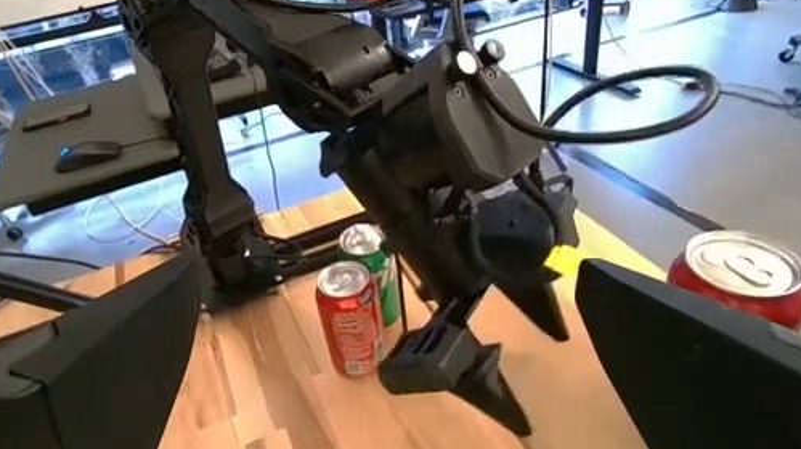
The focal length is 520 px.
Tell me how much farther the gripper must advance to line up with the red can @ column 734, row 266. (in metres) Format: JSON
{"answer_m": 0.151}
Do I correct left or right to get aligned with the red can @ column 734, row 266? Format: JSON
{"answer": "right"}
